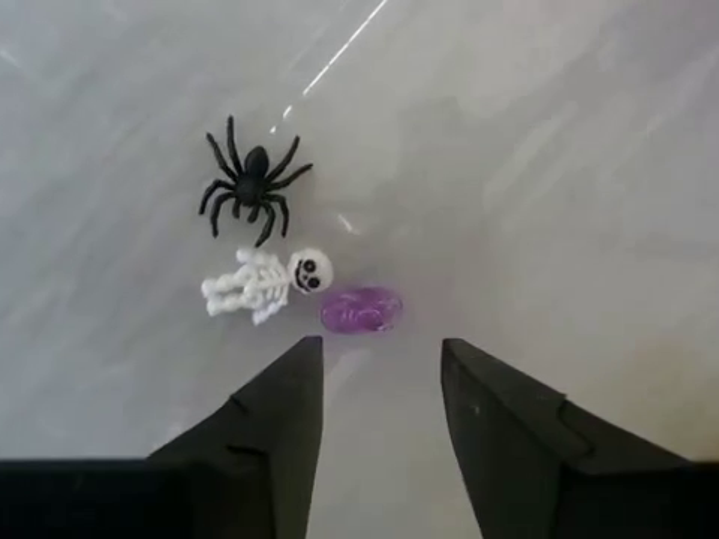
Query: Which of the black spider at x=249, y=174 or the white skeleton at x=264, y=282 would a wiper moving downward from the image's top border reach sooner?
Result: the black spider
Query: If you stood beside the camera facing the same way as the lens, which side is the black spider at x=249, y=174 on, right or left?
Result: left
